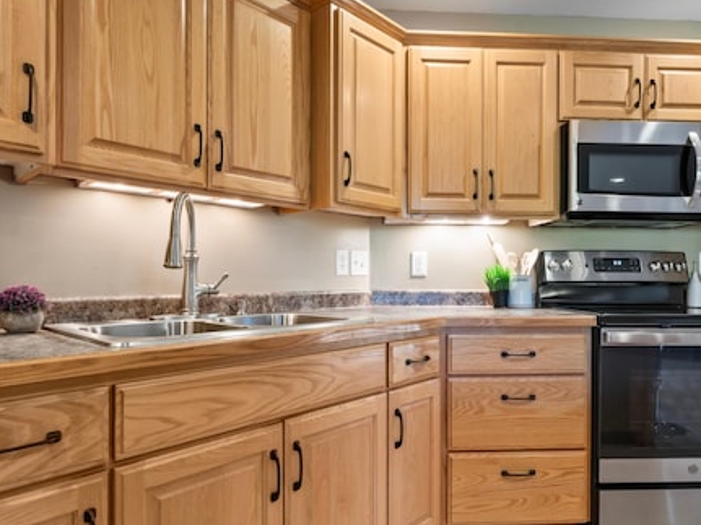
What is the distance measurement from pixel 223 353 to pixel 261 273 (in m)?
0.97

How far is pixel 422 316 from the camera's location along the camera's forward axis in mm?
1957

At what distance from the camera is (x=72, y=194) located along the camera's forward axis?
168 centimetres

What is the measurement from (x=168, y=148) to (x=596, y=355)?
1721 millimetres

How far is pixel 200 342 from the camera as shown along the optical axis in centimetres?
121

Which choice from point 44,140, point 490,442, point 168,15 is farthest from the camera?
point 490,442

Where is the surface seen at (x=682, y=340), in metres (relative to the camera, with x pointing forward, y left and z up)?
(2.03, -1.30, -0.31)

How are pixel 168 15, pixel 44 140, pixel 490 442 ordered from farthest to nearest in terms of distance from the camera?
pixel 490 442
pixel 168 15
pixel 44 140

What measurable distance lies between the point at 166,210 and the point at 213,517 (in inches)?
42.4

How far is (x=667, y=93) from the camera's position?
7.91 ft

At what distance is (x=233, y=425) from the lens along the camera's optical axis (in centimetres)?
128

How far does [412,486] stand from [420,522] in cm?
16

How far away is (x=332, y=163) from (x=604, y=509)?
1.70 m

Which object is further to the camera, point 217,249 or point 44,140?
point 217,249

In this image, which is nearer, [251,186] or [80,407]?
[80,407]

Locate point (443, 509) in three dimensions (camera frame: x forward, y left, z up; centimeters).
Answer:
(202, -36, -95)

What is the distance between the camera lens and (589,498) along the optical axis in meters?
2.04

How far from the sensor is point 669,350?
204 centimetres

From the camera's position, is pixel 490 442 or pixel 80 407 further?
pixel 490 442

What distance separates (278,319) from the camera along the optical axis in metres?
2.09

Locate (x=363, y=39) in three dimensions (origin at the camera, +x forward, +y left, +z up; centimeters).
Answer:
(215, -6, 89)

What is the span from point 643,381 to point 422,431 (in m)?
0.91

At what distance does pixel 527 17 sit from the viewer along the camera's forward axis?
2735 mm
